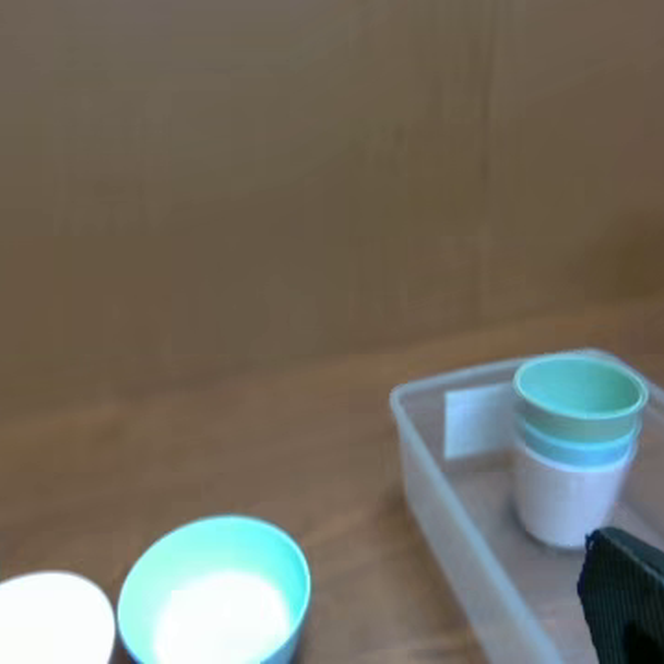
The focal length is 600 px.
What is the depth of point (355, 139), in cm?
59.6
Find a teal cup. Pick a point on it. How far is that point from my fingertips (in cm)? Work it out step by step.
Where the fingertips would meet: pixel (285, 546), depth ≈ 9.5 cm
Teal cup: pixel (213, 600), depth ≈ 42.1 cm
Ahead = object depth − fingertip depth = 42.1 − 9.5 = 32.6 cm
Right of the fingertips ≈ -5.4 cm
Down from the fingertips ≈ 15.4 cm
Straight-line distance = √(ahead² + right² + down²) = √(32.6² + (-5.4)² + 15.4²) = 36.5 cm
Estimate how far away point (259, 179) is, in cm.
59.2
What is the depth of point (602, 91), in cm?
63.4
